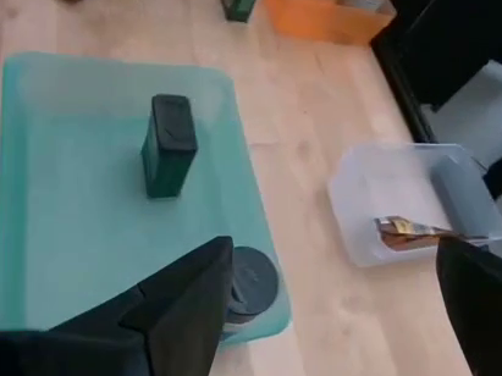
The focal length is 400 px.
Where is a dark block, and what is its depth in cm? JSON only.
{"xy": [169, 149], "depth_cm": 30.4}
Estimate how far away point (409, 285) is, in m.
0.44
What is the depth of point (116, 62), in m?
0.34
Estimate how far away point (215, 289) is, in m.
0.09
